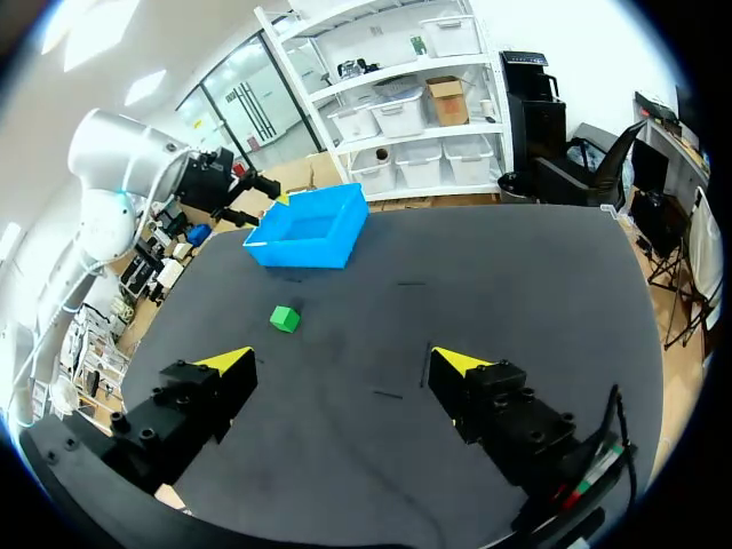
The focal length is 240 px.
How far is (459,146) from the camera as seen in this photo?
1.292 metres

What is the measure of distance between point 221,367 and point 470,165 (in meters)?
1.512

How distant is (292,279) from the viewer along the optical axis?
1.478 feet

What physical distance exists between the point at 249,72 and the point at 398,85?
2.922 m

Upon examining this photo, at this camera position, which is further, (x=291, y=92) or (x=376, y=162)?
(x=291, y=92)

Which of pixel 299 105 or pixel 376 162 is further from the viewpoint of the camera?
pixel 299 105

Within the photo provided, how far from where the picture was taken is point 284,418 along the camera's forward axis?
0.267 meters

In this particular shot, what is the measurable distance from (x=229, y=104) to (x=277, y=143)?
3.871 feet

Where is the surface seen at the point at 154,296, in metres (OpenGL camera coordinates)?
(-2.760, -0.415, -2.534)

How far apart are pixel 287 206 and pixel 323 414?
18.53 inches

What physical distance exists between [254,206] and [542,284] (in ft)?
10.003

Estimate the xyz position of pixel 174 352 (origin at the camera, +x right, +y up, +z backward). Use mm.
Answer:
(-430, -208, -441)

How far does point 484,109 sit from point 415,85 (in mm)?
449

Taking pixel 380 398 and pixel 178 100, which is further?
pixel 178 100

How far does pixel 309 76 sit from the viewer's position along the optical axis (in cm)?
245.0

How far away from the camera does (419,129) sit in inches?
44.71

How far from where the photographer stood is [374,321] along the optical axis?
0.323 metres

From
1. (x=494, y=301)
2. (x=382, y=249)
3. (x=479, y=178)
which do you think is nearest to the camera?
(x=494, y=301)

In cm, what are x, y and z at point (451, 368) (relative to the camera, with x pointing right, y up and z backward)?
(4.1, -4.2, -8.8)

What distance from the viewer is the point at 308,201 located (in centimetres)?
53.4

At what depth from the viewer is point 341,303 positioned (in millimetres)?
367

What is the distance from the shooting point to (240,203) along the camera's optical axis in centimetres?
319.9

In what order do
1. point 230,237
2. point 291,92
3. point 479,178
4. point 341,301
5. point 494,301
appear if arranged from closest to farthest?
point 494,301 < point 341,301 < point 230,237 < point 479,178 < point 291,92
